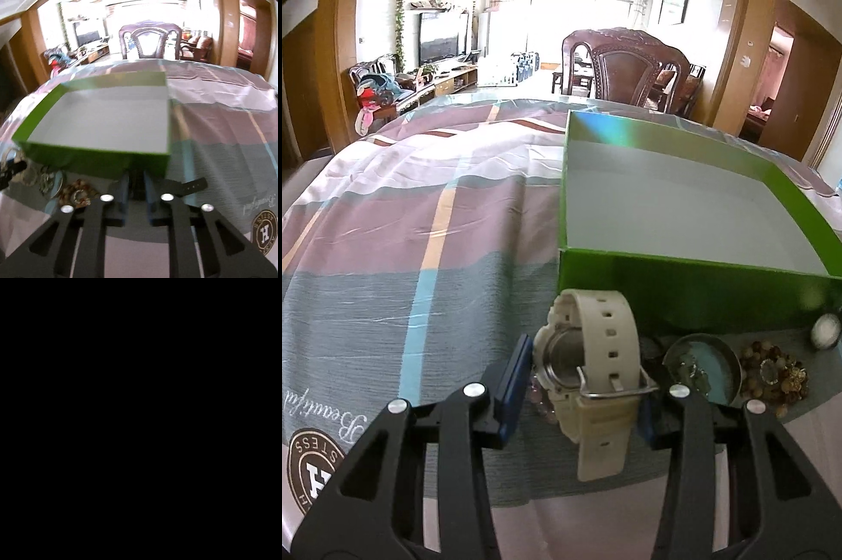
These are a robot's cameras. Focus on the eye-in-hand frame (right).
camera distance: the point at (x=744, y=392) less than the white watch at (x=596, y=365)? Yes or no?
no
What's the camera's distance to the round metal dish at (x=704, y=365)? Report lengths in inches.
5.9 inches
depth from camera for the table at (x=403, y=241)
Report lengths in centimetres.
19.7 centimetres
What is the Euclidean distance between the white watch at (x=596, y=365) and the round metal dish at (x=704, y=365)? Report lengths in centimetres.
10.8 centimetres
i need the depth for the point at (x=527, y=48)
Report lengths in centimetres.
358.3 centimetres
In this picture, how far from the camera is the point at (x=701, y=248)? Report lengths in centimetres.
21.6 centimetres
